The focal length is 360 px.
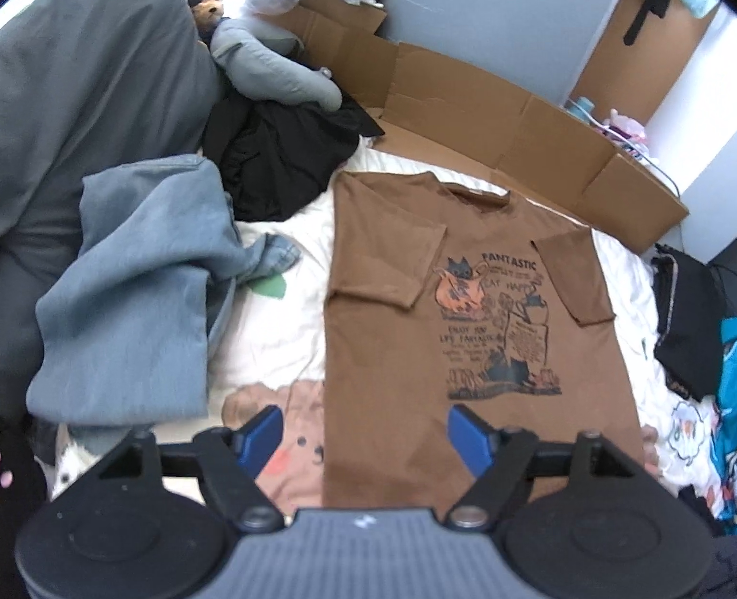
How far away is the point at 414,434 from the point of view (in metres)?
0.42

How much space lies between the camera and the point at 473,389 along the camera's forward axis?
1.508 ft

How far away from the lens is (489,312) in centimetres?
52.4

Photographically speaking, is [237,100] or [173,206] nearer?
[173,206]

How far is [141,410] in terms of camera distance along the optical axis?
319 mm

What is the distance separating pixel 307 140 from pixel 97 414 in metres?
0.50

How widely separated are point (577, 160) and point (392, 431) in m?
0.70

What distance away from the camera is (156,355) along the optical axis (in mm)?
353

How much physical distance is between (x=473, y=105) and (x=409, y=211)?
0.34 metres

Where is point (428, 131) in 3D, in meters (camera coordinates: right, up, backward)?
(0.146, 0.409, -0.787)

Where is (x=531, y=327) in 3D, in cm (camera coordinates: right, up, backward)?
(25.8, -4.2, -52.0)

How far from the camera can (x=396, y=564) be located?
43 mm

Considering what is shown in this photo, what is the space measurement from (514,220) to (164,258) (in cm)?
58.3

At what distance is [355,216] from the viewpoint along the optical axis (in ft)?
1.86

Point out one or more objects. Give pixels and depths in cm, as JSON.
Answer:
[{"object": "crumpled blue-grey garment", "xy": [128, 297], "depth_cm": 35.1}, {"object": "brown T-shirt", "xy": [393, 354], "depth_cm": 47.5}, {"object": "white cartoon-print sheet", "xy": [282, 335], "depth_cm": 47.2}]

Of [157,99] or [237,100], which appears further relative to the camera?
[237,100]

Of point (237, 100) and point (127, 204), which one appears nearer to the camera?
point (127, 204)

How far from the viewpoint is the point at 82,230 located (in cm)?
34.5
